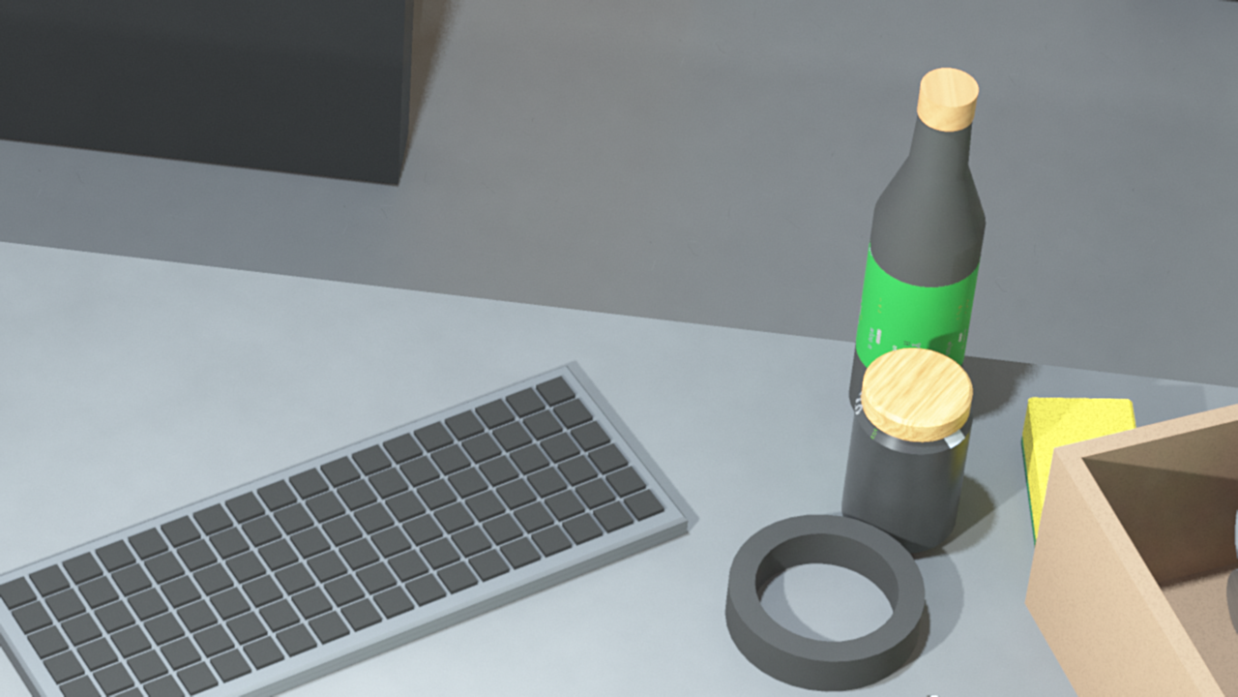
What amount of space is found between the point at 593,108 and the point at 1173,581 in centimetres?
124.1

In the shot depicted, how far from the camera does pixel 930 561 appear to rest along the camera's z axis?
2.481m

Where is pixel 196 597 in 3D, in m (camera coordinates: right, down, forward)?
(-0.220, 0.130, 2.409)

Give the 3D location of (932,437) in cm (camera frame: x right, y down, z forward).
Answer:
(16.4, 4.6, 241.7)

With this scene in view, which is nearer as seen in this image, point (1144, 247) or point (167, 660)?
point (167, 660)

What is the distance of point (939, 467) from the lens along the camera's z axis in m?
2.433

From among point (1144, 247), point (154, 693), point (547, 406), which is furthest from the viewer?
point (1144, 247)

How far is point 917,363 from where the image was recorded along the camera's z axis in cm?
244.1

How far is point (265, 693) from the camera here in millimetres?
2380

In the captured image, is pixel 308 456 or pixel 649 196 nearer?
pixel 308 456

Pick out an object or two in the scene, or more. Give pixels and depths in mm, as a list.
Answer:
- keyboard (341, 554): 2438 mm

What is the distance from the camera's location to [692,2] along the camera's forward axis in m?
3.734

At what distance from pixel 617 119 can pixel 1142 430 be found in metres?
1.286

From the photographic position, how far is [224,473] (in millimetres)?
2494

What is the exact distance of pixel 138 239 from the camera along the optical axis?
3501 millimetres

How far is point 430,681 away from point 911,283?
33.3 cm

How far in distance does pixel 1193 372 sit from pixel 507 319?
1.010m

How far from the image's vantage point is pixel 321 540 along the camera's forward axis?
8.011ft
